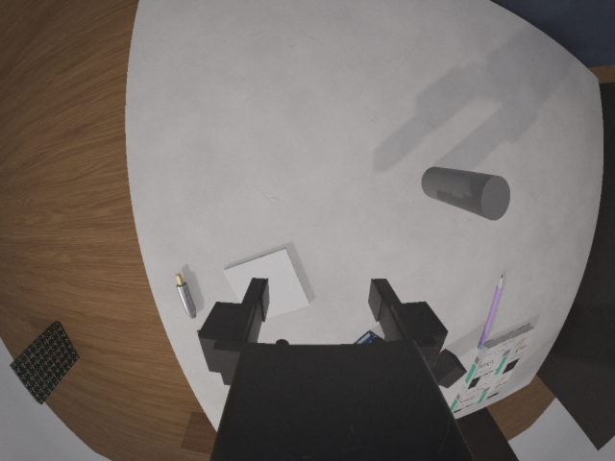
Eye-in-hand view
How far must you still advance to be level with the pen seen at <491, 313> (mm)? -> 68 millimetres or so.
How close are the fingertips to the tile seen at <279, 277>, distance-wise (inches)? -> Distance is 2.8 inches.
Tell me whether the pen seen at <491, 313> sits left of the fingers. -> Nope
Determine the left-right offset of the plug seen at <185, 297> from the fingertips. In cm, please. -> Something like 12.2 centimetres to the left.
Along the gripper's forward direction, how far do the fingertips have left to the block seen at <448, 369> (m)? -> It's 0.042 metres.
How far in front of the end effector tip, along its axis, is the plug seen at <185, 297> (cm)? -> 5.1 centimetres.
